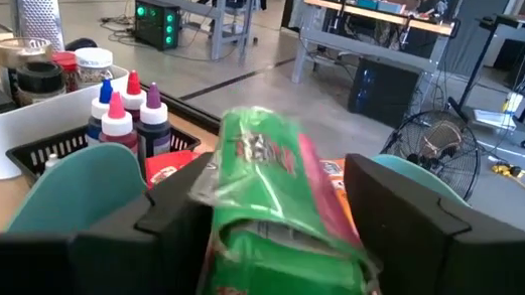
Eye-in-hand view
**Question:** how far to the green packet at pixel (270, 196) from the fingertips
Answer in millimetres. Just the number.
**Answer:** 40

